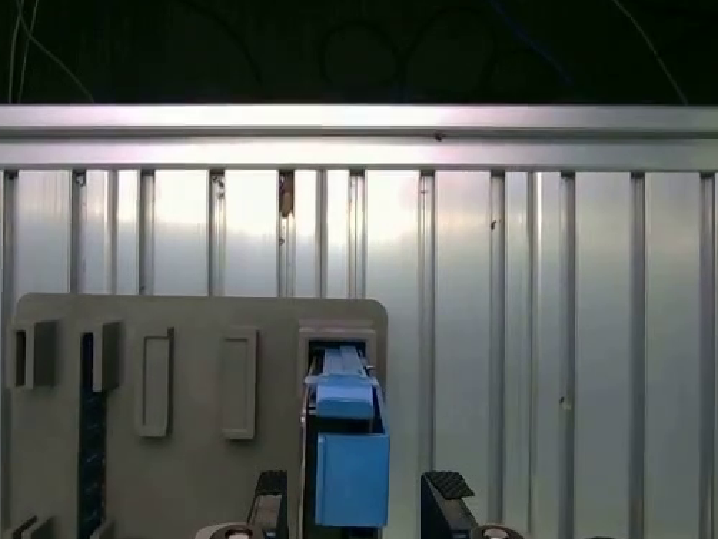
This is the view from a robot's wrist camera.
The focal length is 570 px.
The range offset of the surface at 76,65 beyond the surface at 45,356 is 0.834 m.
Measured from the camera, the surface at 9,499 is 0.307 m away.
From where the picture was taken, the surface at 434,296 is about 0.327 m away.
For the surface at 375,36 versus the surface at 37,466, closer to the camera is the surface at 37,466.
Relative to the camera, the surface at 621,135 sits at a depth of 0.333 m.
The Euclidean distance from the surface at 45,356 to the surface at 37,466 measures 0.066 m.
